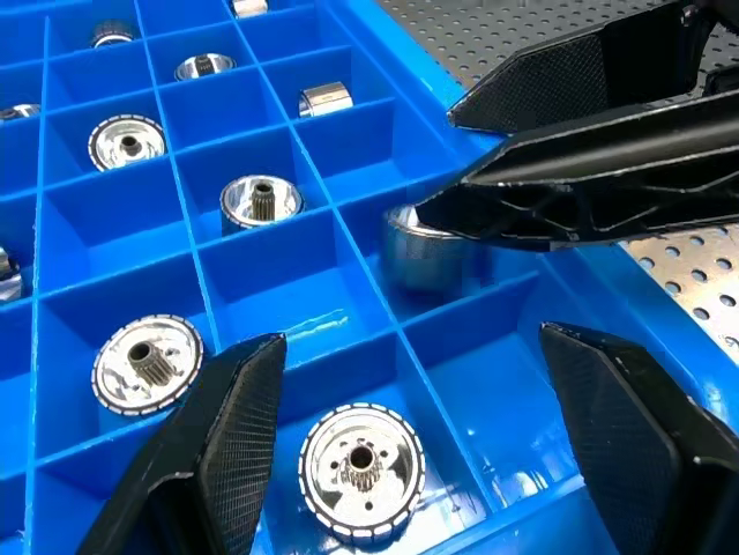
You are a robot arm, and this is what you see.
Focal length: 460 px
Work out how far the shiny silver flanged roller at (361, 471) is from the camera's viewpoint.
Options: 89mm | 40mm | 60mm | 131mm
131mm

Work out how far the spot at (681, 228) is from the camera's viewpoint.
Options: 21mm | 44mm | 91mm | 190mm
91mm

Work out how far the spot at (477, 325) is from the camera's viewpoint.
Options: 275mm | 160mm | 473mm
160mm

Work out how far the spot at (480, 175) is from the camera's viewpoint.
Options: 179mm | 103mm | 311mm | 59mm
103mm

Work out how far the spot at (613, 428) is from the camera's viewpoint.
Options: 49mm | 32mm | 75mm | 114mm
75mm

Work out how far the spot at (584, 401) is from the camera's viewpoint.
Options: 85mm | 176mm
85mm

